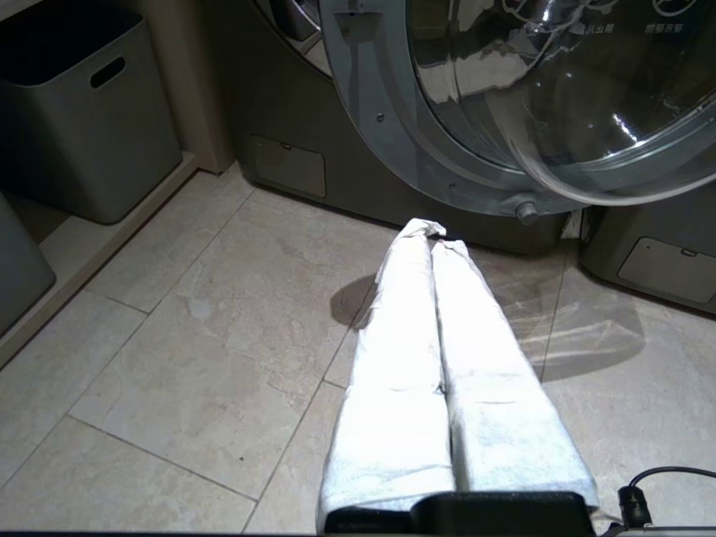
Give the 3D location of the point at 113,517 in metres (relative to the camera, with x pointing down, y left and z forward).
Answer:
(0.338, 0.331, 0.695)

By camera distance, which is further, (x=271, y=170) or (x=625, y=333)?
(x=271, y=170)

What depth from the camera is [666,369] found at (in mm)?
833

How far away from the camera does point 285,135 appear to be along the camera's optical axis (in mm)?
949

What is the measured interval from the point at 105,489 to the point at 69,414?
14.6cm

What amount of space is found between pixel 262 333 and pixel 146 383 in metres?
0.198

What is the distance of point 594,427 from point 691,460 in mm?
146

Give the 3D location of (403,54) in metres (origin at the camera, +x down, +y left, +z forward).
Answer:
(-0.187, -0.040, 0.444)

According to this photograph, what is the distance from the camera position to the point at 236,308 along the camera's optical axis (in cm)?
91.8

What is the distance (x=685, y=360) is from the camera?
2.768 ft

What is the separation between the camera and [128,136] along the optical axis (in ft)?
3.041

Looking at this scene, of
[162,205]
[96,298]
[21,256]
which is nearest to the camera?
[21,256]

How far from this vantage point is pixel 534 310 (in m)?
0.911

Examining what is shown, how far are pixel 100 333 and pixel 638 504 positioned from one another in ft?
2.747

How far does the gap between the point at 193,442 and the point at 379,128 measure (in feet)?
1.792

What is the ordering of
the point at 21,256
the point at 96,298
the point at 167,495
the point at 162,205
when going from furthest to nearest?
the point at 162,205
the point at 96,298
the point at 21,256
the point at 167,495

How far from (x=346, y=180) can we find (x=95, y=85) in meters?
0.439

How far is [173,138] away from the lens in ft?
3.394

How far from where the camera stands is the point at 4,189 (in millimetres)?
1038

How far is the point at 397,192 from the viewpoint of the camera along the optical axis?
951 mm

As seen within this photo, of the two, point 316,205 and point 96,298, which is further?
point 316,205

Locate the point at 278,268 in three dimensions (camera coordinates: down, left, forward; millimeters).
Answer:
(-1, 151, 977)

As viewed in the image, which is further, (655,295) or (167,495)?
(655,295)
